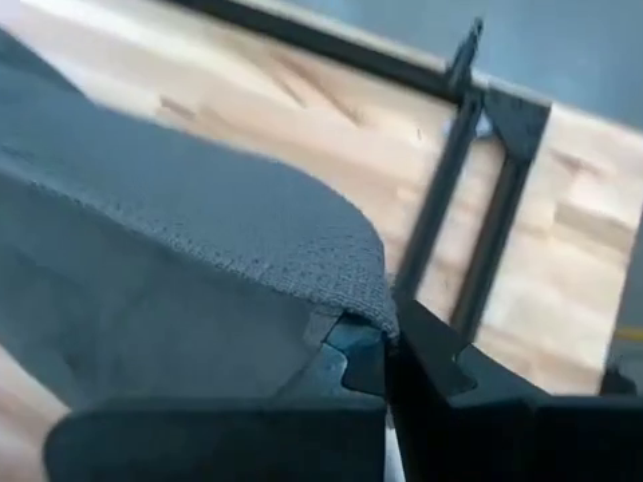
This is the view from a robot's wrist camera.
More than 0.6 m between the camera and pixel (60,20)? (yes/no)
no
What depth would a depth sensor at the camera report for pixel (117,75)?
0.429 m
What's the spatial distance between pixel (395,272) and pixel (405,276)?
0.011 m
